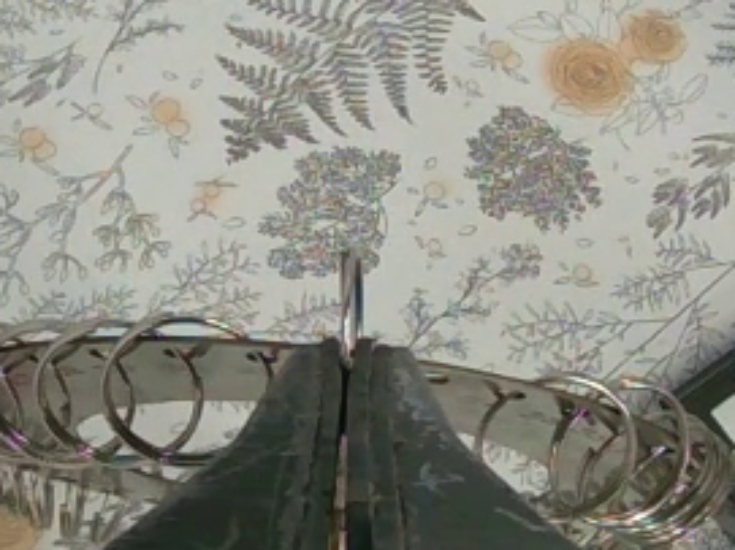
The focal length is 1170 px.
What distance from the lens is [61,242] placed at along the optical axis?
0.48 m

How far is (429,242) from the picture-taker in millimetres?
498

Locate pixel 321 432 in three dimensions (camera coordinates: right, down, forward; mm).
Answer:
(-4, 14, 109)

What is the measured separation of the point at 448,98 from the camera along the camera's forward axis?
52.6cm

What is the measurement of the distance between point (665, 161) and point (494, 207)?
0.09 meters

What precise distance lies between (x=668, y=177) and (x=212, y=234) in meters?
0.20

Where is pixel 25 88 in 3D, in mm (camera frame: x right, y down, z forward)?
(-148, -82, 505)

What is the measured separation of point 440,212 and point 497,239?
2.7cm

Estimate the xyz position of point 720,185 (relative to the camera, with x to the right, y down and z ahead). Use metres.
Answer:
(0.159, -0.041, 0.525)

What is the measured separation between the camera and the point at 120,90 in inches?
20.04

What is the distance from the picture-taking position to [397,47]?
0.53 meters

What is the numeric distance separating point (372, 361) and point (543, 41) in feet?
1.43

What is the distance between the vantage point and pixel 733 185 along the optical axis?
20.68 inches

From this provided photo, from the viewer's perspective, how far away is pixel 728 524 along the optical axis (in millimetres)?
465

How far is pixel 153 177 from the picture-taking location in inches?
19.52

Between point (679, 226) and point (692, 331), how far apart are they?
0.05m

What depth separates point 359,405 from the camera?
0.12 meters
